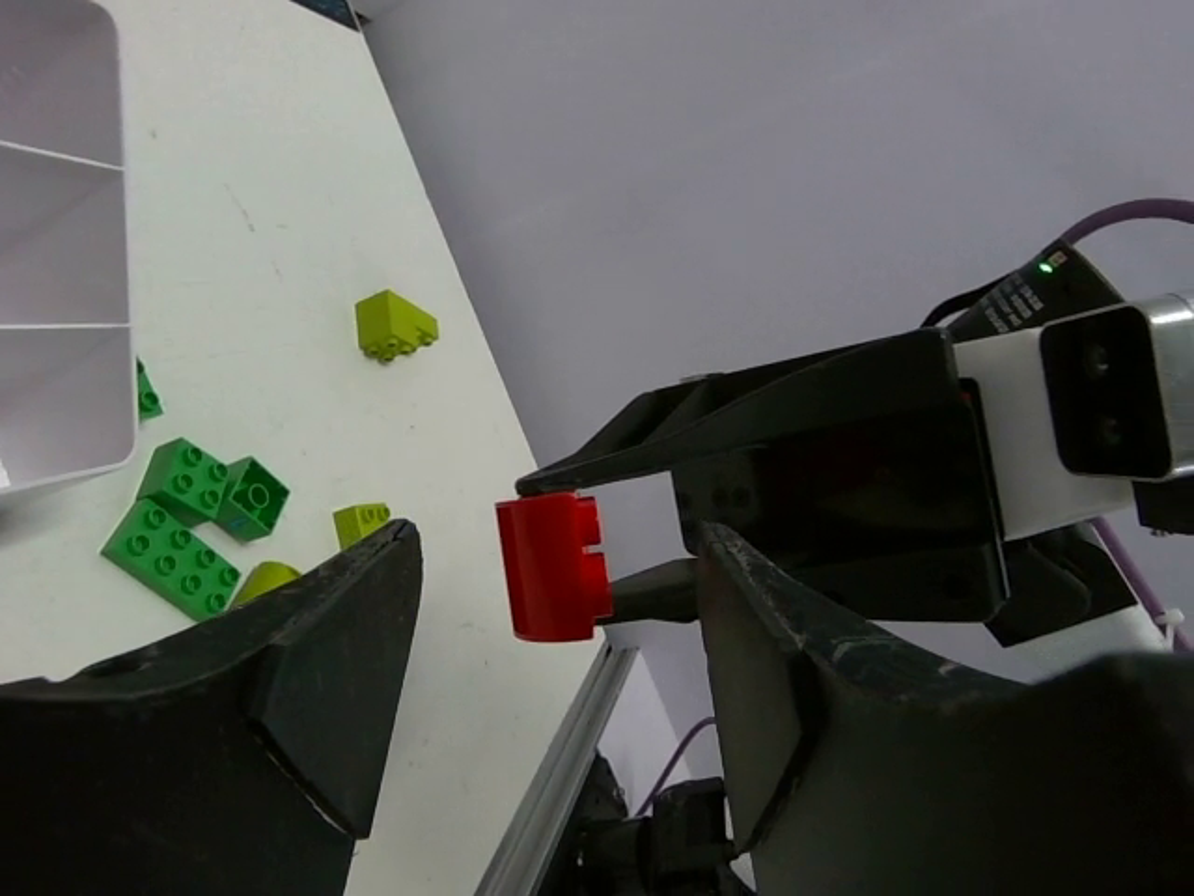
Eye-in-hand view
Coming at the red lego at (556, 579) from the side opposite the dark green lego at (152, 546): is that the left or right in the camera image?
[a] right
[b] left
a
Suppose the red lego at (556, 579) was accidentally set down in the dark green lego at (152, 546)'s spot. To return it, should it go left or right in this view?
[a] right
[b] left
a
